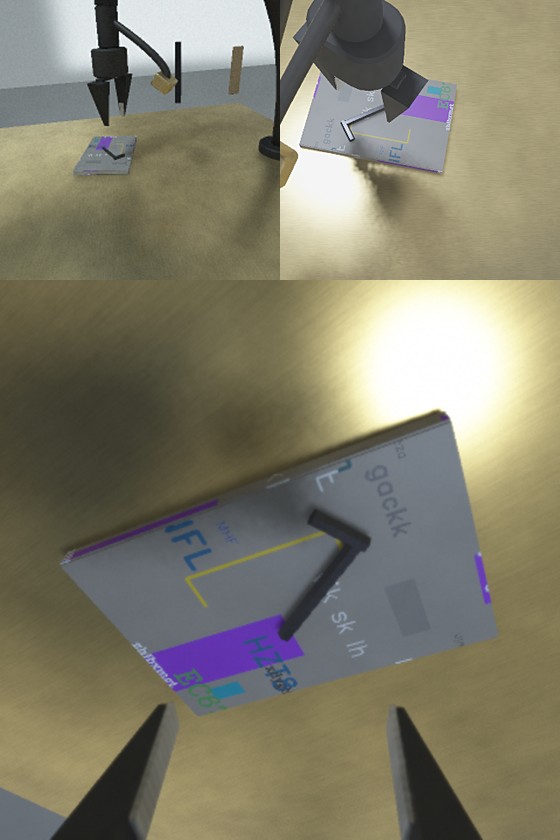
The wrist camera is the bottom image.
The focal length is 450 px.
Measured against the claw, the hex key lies right.
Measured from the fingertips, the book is 8.1 cm away.
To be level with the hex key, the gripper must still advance 7.4 cm.
